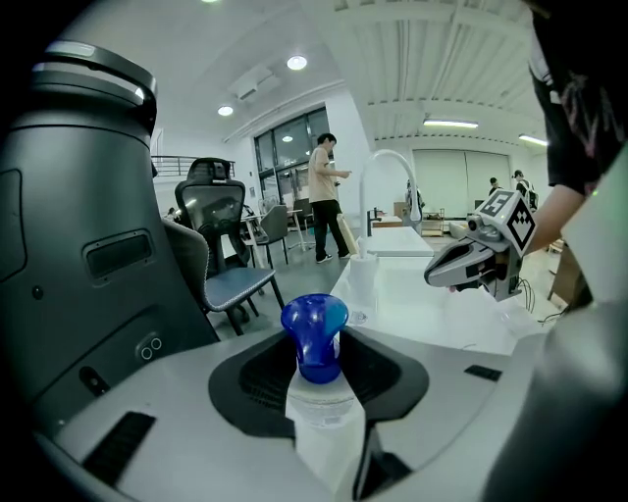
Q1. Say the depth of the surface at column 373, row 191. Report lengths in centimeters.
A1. 404.0 cm

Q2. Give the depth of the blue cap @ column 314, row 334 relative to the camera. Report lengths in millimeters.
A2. 86 mm

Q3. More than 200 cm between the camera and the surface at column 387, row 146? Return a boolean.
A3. true

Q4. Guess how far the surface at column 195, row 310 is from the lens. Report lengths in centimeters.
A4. 29.0 cm

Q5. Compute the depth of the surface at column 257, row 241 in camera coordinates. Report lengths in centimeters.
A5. 172.6 cm

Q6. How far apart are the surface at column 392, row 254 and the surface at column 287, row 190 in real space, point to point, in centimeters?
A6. 540.1 cm

